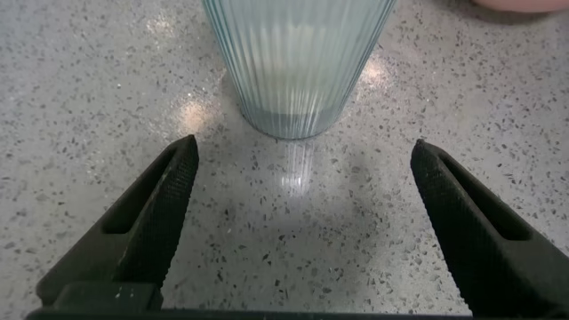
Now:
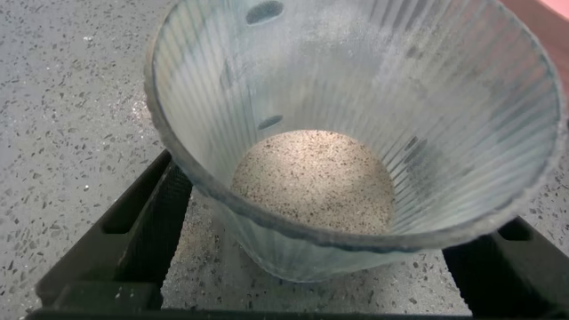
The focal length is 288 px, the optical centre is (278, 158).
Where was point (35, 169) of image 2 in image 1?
[76, 75]
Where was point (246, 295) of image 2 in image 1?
[250, 152]
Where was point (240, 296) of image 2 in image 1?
[246, 152]
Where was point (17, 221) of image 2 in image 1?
[70, 112]
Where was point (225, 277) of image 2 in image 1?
[234, 141]
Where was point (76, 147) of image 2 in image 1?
[106, 57]
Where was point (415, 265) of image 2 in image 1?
[381, 127]
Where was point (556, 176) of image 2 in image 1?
[503, 61]
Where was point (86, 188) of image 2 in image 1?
[119, 86]
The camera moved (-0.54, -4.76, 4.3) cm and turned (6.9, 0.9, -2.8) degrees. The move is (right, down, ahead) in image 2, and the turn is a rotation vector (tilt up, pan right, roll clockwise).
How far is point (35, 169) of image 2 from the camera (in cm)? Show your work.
In image 1: (76, 75)
Lens distortion: small
Corrected for the turn = (76, 75) rotated by (-6.9, -0.9, 2.8) degrees = (79, 101)
Parallax in y = 101 - 169 = -68 px
Pixels from centre = 101 - 158 = -57 px
Depth = (focal length * move down - pixels from centre * move ahead) / parallax = (288 * (-4.76) - (-57) * 4.3) / (-68) = (-1370.88 - (-245.1)) / (-68) = -1125.78 / (-68) = 16.6 cm
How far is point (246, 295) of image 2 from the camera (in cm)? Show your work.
In image 1: (250, 152)
Lens distortion: small
Corrected for the turn = (250, 152) rotated by (-6.9, -0.9, 2.8) degrees = (245, 185)
Parallax in y = 185 - 295 = -110 px
Pixels from centre = 185 - 158 = 27 px
Depth = (focal length * move down - pixels from centre * move ahead) / parallax = (288 * (-4.76) - 27 * 4.3) / (-110) = (-1370.88 - 116.1) / (-110) = -1486.98 / (-110) = 13.5 cm
